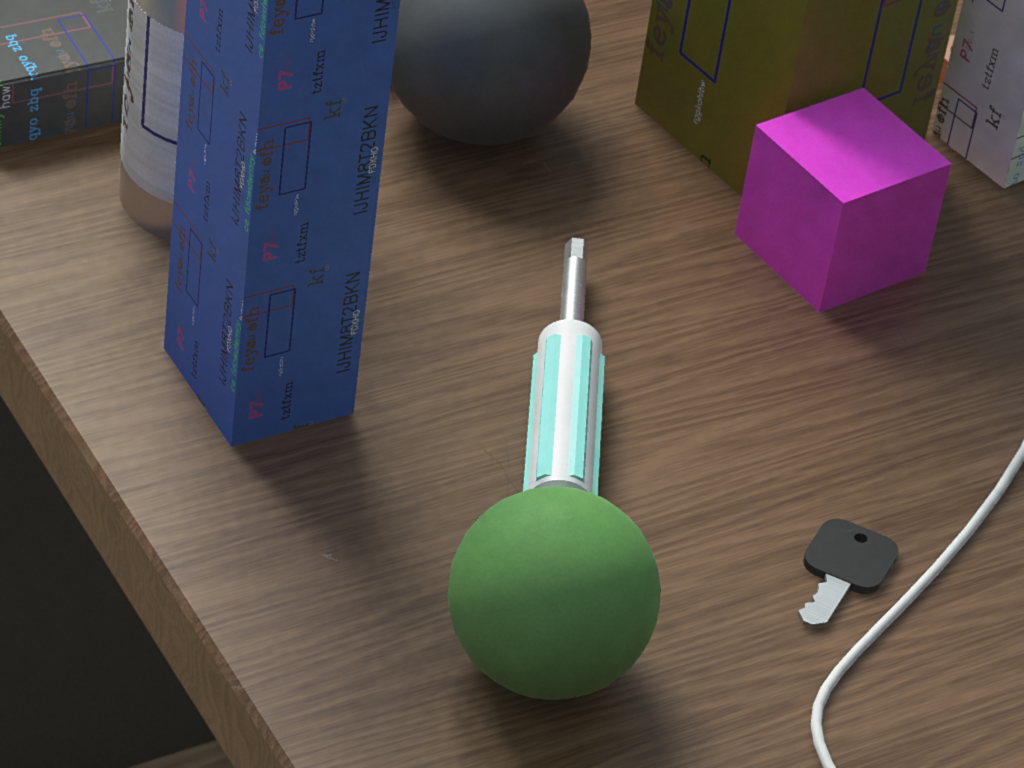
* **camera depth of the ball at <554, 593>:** 92 centimeters.
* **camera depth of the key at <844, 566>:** 101 centimeters.
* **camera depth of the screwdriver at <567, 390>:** 102 centimeters.
